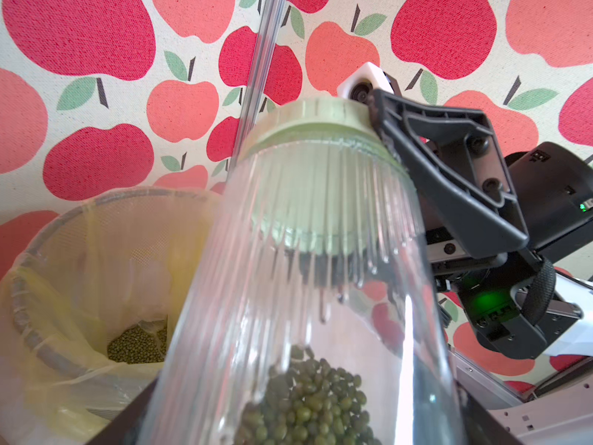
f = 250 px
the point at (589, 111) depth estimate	41.2 cm
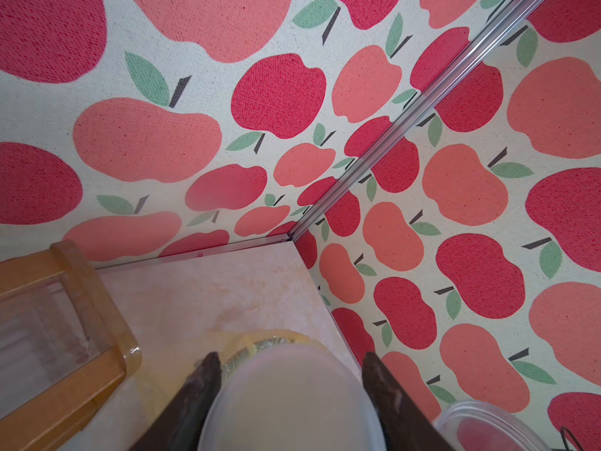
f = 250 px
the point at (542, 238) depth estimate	52.1 cm
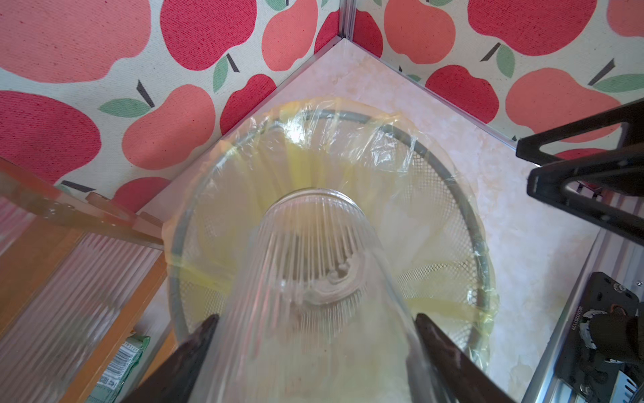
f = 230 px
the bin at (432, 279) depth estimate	19.7 cm
